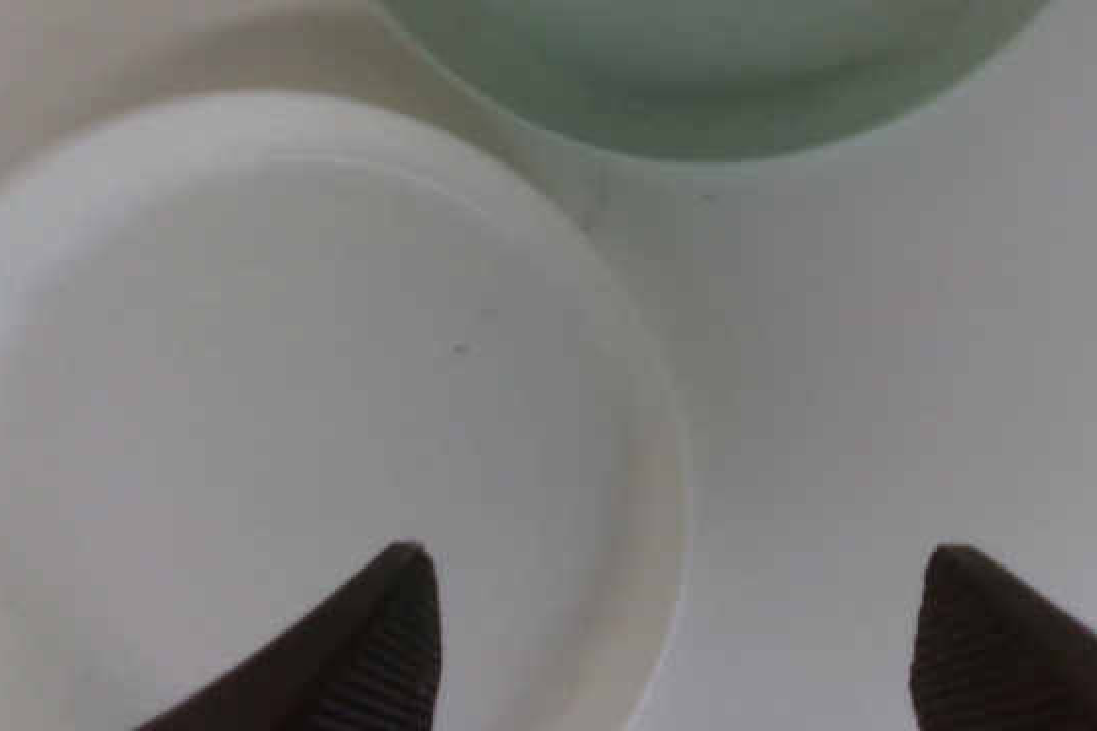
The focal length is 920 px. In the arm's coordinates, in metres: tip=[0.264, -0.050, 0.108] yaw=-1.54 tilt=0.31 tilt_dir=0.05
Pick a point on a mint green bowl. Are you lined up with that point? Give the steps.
Mint green bowl: at (683, 80)
Where the gripper would land: (655, 494)
Error right in the image ≈ 0.007 m
Error up in the image ≈ 0.096 m
Image right, in the arm's axes = (cos(yaw), sin(yaw)) = (cos(-1.54), sin(-1.54)) = (0.031, -1.000)
Image up, in the arm's axes = (-sin(yaw), cos(yaw)) = (1.000, 0.031)
Move = error right · image right + error up · image up = 0.007 · (0.031, -1.000) + 0.096 · (1.000, 0.031) = (0.096, -0.004) m
New position = tip + move = (0.264, -0.050) + (0.096, -0.004) = (0.360, -0.054) m
Distance to move = √(0.096² + (-0.004)²) = 0.096 m
Lined up (within 0.02 m)? 0.096 ≥ 0.02, so no
